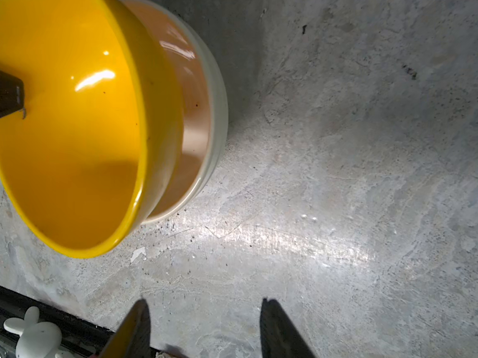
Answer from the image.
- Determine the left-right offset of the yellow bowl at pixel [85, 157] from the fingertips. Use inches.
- Close to 2.7 in to the left.
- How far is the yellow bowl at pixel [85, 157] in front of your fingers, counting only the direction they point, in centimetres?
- Roughly 8.9 cm ahead of the tips.
